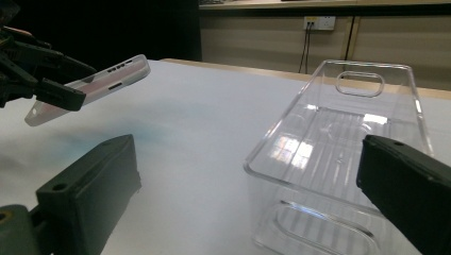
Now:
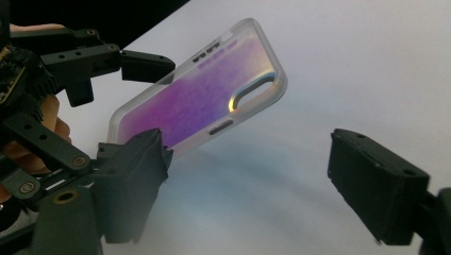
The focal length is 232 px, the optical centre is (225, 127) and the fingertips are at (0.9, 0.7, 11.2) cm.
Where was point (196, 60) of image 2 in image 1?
[109, 71]
